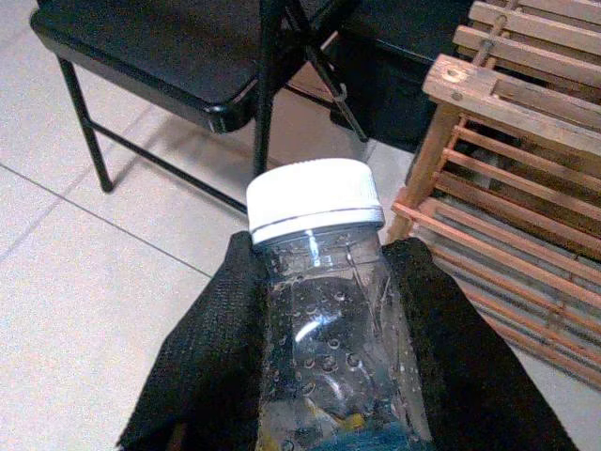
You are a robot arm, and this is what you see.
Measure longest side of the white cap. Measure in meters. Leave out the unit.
0.029

